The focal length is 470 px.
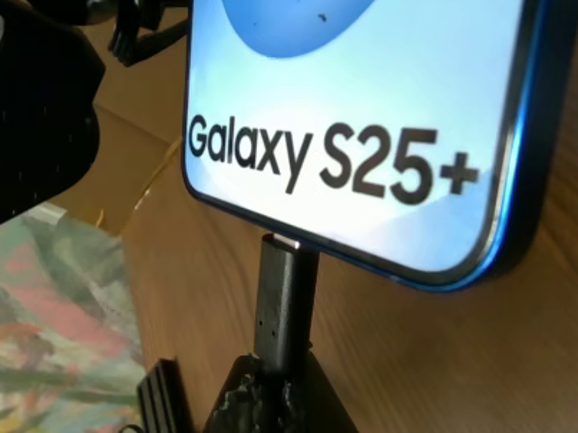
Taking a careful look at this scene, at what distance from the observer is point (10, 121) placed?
159 millimetres

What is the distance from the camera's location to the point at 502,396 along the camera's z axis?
1.012 feet

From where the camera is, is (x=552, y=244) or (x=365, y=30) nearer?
(x=365, y=30)

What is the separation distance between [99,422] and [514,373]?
1.162m

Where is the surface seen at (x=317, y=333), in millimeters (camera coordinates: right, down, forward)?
(26, 109, 436)

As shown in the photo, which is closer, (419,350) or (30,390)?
(419,350)

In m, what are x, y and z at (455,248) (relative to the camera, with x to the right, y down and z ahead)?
(0.023, 0.004, 0.065)

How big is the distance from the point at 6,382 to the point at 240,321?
0.774 m

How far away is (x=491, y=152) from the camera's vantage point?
0.203 feet

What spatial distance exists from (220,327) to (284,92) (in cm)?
49.0

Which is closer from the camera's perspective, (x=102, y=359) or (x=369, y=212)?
(x=369, y=212)

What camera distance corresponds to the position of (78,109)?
0.551ft

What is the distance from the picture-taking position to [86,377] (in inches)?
42.06

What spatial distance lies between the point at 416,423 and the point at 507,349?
0.278ft

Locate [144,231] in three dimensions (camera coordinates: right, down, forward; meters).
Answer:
(-0.249, 0.026, 0.787)

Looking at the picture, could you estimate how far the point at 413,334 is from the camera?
369 millimetres

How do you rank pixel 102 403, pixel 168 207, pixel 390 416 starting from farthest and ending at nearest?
pixel 102 403
pixel 168 207
pixel 390 416

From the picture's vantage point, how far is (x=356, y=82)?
74mm

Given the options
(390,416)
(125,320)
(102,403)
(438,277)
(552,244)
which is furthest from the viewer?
(102,403)

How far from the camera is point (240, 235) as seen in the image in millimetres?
583

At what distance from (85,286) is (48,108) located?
2.769 feet

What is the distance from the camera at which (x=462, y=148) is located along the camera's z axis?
0.064 metres

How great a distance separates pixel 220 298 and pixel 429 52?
0.523m
